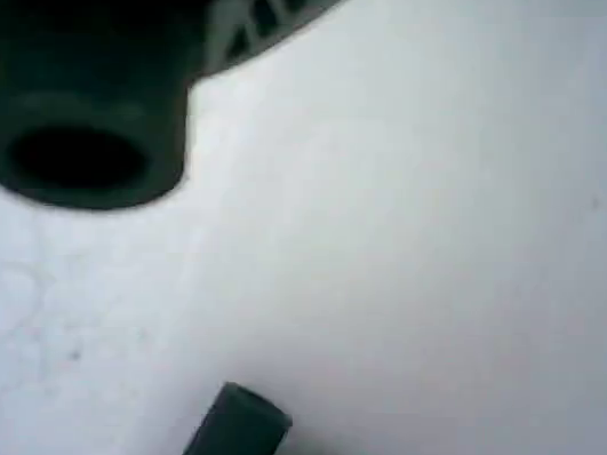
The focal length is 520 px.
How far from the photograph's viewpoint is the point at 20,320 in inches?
10.23

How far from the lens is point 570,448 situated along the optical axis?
292 millimetres

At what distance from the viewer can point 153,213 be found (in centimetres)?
27.2

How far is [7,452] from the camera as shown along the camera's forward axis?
0.827 feet

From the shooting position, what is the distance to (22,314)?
26.0 cm

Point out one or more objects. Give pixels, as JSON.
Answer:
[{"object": "sleeve", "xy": [81, 135]}]

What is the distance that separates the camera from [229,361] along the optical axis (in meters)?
0.272

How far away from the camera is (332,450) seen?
0.274 metres

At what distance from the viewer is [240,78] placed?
0.925 feet
